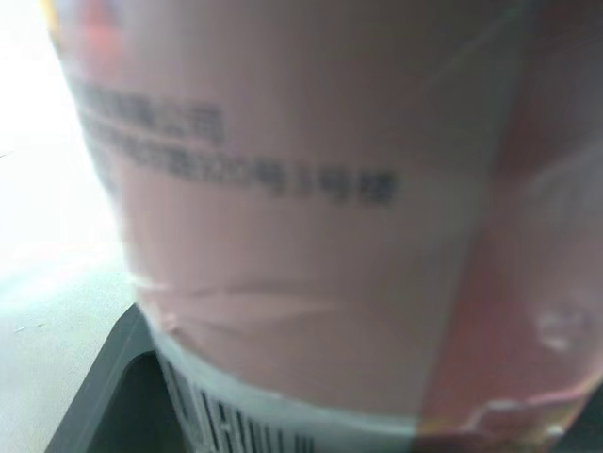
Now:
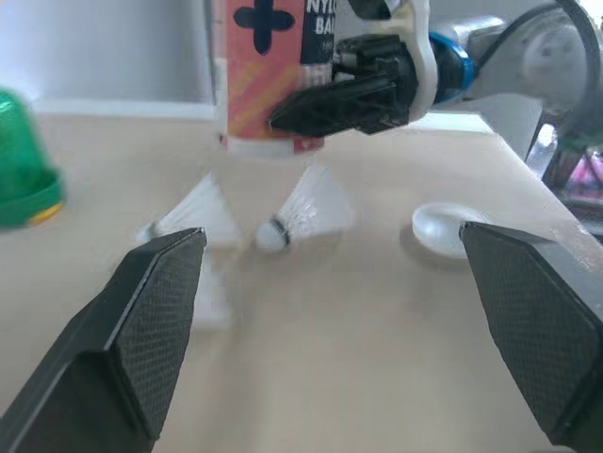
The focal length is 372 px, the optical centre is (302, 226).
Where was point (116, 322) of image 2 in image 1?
on the gripper
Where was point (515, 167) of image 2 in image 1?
out of view
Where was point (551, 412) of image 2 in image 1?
on the gripper
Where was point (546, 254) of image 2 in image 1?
moved
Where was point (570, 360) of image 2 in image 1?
on the gripper
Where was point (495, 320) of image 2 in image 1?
on the gripper
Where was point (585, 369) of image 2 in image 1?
on the gripper
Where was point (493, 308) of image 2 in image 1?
on the gripper
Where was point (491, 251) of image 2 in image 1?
on the gripper
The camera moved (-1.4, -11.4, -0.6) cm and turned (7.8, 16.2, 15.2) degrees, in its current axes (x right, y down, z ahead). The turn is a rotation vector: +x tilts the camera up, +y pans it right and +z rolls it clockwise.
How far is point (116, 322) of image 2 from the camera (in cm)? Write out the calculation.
Same point in image 1: it moves with the camera, so can't triangulate
Depth by eye: about 5.8 cm
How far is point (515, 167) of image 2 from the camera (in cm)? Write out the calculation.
Same point in image 1: out of view, so can't triangulate
Depth by eye: about 46.1 cm
